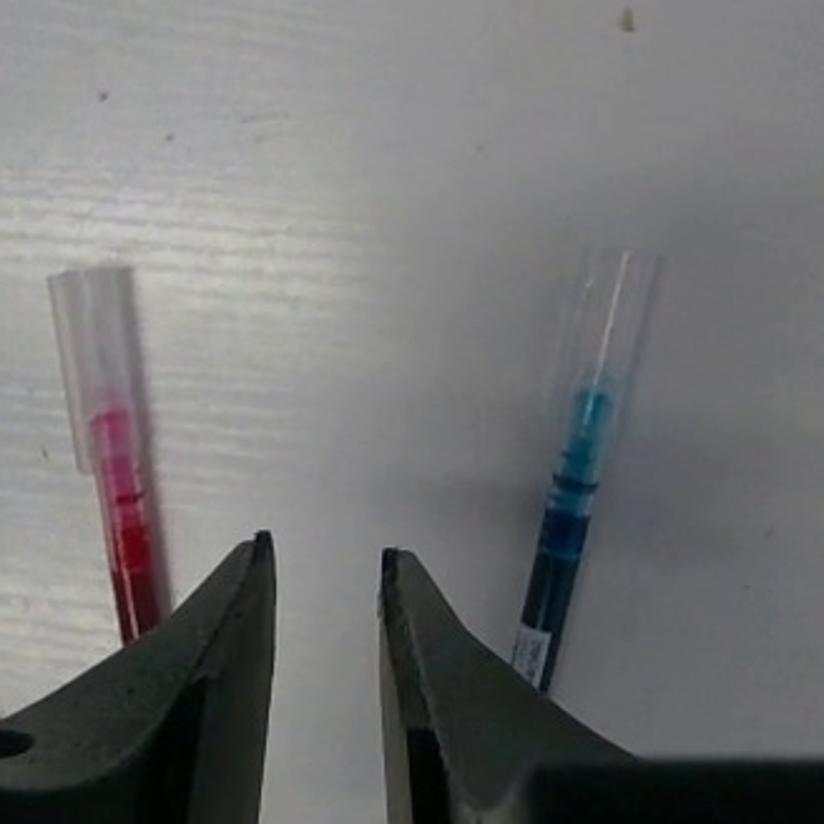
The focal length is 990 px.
Is the closest approach of the TCP's axis to the blue pen @ (614, 300) within 1.6 inches? Return a boolean.

false

Robot, how far forward along the gripper's pointing direction is the blue pen @ (614, 300) from your fingertips? Roughly is fine.

3 inches

Please say if the red pen @ (96, 307) is on the left or right of the tool.

left

I need the approach-axis distance from the fingertips to the red pen @ (96, 307). Roughly is fine.

3 inches

